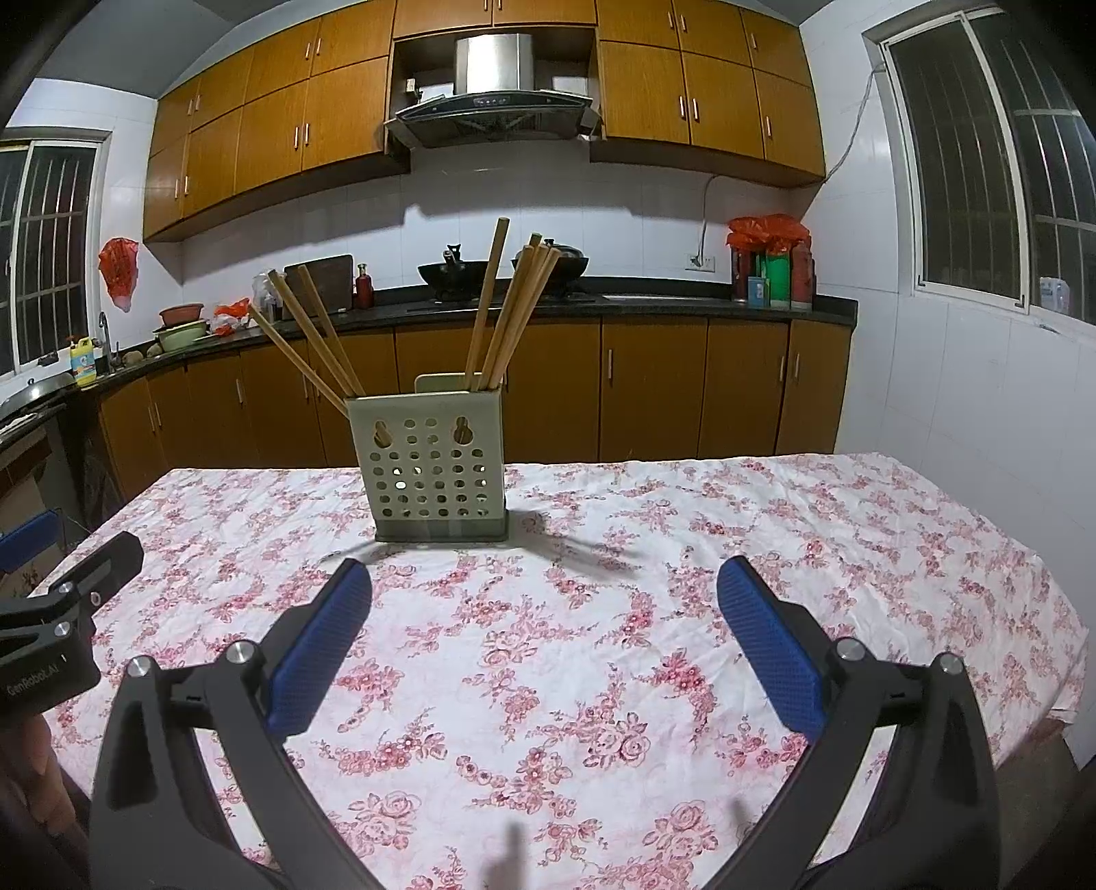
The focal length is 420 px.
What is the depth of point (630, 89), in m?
1.267
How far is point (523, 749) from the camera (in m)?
0.186
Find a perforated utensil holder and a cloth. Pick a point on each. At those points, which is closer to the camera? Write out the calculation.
Perforated utensil holder: pixel (428, 449), depth ≈ 34.3 cm
Cloth: pixel (542, 708), depth ≈ 21.4 cm
Comparison: 21.4 < 34.3
Answer: cloth
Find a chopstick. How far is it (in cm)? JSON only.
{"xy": [336, 400], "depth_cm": 33.3}
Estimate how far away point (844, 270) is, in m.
1.451
